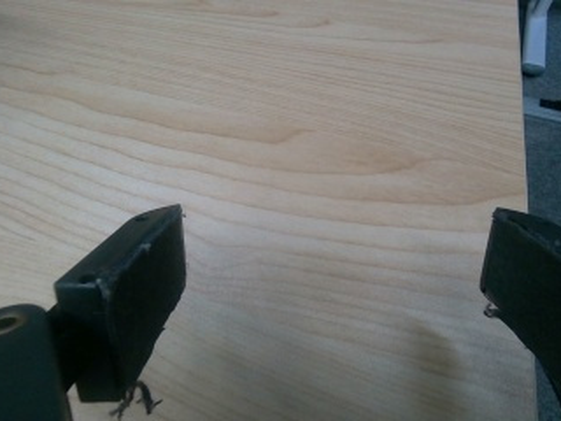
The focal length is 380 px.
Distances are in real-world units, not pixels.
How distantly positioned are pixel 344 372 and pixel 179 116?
0.13m

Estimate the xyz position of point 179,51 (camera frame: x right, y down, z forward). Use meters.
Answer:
(-0.055, -0.086, 0.209)

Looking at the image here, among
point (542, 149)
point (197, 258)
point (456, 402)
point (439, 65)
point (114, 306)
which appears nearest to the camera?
point (114, 306)

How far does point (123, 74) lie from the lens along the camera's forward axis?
0.20 m

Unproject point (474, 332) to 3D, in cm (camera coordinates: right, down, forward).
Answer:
(5.8, 3.7, 11.2)

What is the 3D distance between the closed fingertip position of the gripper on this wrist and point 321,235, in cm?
2.2

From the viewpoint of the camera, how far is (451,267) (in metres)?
0.12

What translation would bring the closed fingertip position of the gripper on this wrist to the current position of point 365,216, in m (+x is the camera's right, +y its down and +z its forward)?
(0.018, -0.004, 0.027)

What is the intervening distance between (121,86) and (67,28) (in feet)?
0.24

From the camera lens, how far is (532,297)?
0.07 metres

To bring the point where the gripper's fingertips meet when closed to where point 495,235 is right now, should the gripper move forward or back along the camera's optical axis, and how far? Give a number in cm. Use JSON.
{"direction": "back", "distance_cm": 2.6}

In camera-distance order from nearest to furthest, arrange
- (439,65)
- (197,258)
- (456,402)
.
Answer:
(456,402), (197,258), (439,65)

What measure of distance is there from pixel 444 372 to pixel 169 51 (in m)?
0.20

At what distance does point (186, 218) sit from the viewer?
140 millimetres

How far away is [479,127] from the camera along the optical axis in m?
0.17

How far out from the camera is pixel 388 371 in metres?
0.11

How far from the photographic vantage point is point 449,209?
140 mm

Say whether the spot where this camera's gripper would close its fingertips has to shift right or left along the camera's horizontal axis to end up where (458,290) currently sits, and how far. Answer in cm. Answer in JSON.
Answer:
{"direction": "right", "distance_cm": 4.4}

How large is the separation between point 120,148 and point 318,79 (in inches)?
3.89

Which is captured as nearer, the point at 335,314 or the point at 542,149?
the point at 335,314

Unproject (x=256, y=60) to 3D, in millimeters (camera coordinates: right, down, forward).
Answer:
(-12, -79, 202)

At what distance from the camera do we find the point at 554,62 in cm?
112.8

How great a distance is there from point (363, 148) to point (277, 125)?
0.129 feet

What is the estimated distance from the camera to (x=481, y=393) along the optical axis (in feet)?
0.33

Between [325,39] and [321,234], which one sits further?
[325,39]

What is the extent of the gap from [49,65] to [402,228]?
0.644 ft

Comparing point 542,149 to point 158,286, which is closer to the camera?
point 158,286
